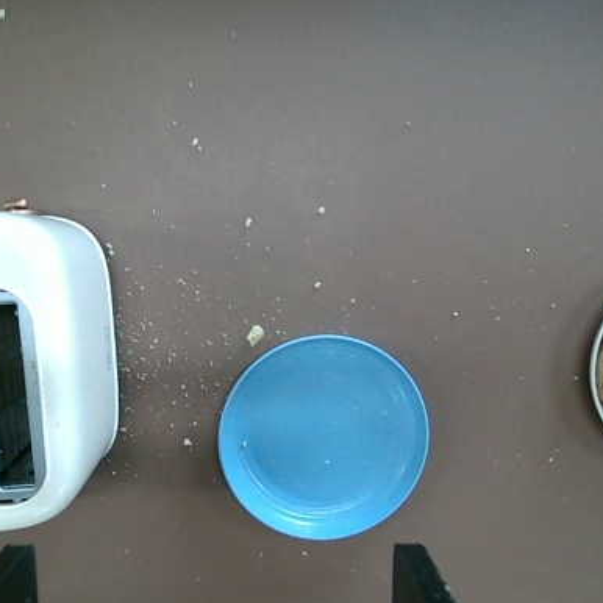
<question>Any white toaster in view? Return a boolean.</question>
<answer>True</answer>
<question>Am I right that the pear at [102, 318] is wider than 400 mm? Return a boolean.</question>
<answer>I can't spot any pear.</answer>
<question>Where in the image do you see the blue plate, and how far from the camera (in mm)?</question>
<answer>[322, 436], 583 mm</answer>
